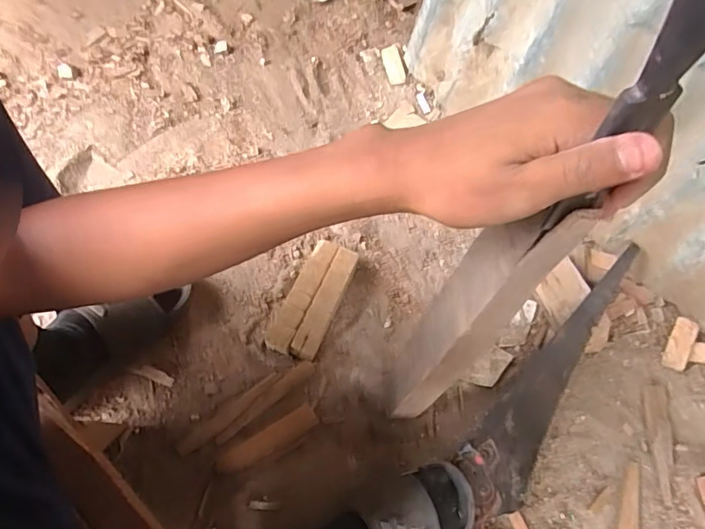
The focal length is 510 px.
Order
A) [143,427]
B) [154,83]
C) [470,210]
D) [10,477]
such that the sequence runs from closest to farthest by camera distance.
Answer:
1. [470,210]
2. [10,477]
3. [143,427]
4. [154,83]

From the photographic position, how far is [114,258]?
0.299 m

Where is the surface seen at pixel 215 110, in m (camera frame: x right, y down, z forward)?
(-0.217, -0.241, 0.812)

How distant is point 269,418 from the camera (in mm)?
614

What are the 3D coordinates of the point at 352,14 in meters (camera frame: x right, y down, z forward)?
(-0.004, -0.427, 0.921)

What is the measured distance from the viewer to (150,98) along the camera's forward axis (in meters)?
0.789

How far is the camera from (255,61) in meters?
0.851

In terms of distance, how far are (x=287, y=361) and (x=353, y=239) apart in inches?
7.83

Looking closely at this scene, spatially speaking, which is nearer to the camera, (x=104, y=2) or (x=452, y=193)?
(x=452, y=193)

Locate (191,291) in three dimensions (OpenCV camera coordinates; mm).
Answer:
(-211, 36, 655)

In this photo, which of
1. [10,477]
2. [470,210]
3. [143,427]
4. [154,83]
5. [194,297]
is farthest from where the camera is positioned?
[154,83]

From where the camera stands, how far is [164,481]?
0.565 metres

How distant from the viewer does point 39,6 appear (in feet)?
2.793

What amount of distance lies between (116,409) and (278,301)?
0.800 feet

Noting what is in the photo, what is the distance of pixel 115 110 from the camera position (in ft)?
2.523

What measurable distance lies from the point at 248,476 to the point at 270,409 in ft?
0.268

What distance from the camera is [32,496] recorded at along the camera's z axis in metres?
0.336

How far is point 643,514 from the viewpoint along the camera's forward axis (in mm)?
640

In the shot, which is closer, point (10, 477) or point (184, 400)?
point (10, 477)

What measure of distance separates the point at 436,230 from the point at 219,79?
0.422 meters

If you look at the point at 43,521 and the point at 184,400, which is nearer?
the point at 43,521

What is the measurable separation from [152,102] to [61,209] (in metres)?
0.551

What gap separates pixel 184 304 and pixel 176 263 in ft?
1.202
